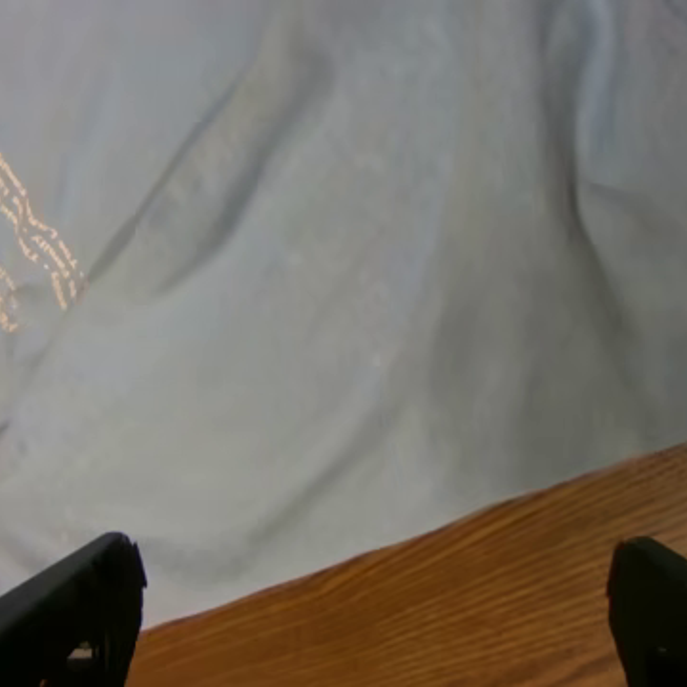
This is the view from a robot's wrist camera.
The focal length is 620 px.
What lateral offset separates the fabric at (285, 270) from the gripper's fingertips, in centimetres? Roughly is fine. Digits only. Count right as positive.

-3

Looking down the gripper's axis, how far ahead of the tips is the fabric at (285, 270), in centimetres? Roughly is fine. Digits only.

11

